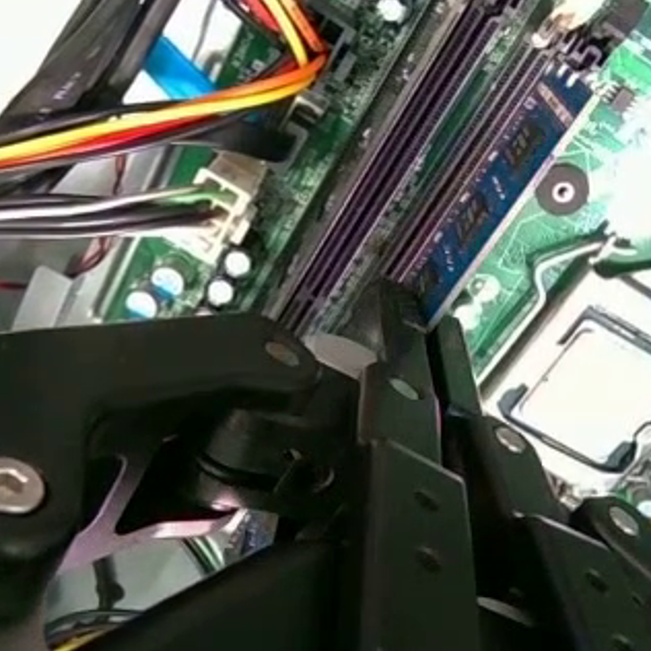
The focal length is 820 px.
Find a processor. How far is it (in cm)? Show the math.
Location: (602, 378)
Opposite edges: (556, 447), (644, 341)
Size in the image = √((644 - 556)² + (447 - 341)²) = 138 px
Actual size ≈ 3.6 cm
Depth = focal length · actual size / size in the image = 820 · 3.6 / 138 = 21.4 cm
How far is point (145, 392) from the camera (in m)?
0.096
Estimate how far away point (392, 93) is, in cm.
16.9
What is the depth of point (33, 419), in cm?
8.3
